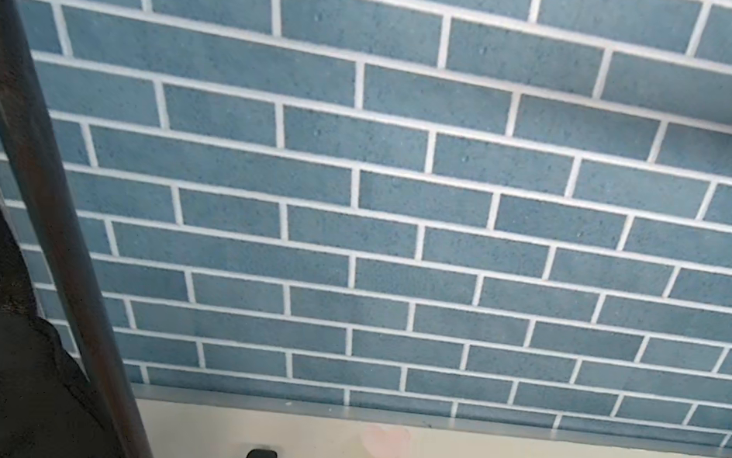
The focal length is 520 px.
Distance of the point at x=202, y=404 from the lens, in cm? roughly 55.5 cm
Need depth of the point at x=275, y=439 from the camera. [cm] roughly 51.9 cm
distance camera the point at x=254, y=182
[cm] roughly 48.8 cm
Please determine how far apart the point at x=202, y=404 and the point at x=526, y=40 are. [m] roughly 0.439 m
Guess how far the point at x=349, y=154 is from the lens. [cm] roughly 46.3 cm
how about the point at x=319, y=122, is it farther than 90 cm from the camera no
